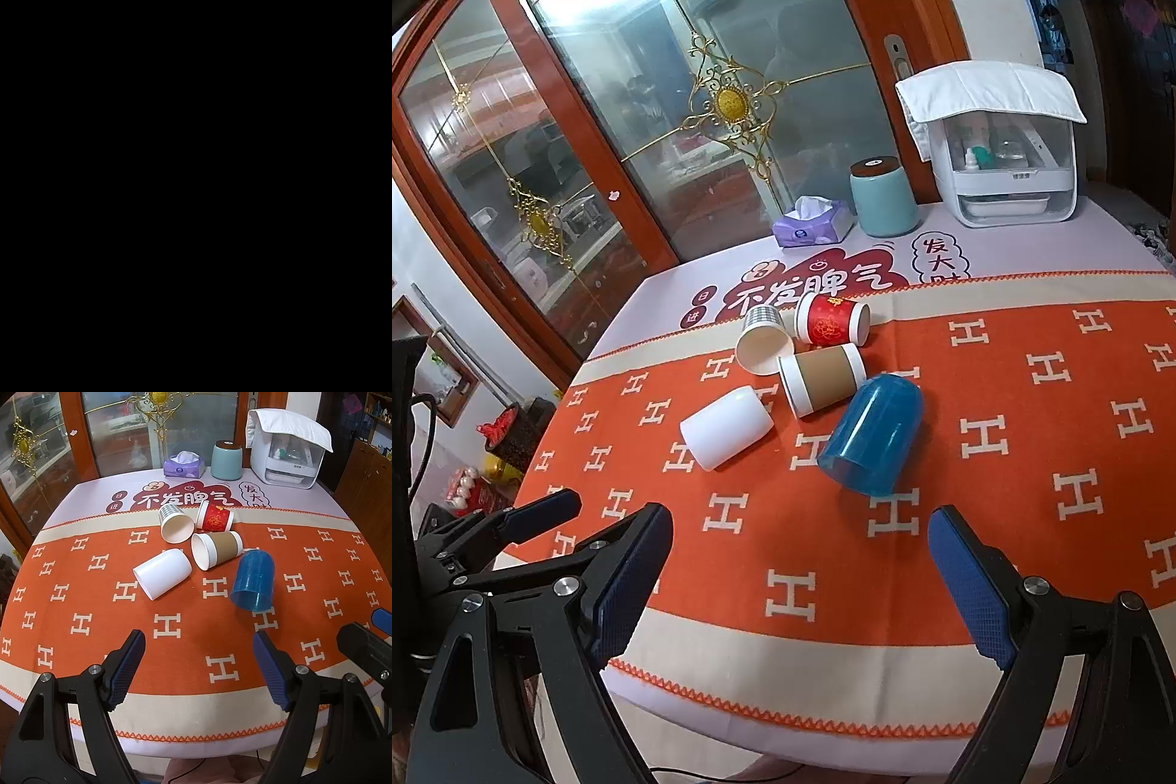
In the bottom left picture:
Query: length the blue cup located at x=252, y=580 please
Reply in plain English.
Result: Best guess, 4.4 inches.
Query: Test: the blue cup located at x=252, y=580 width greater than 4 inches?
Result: no
